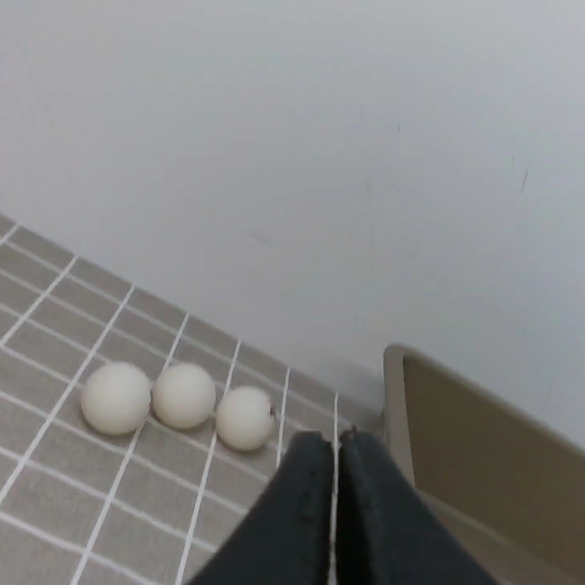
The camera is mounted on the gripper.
Q: Determine whether the ball at 115,392 is narrower than 0.07m. Return a boolean.
A: True
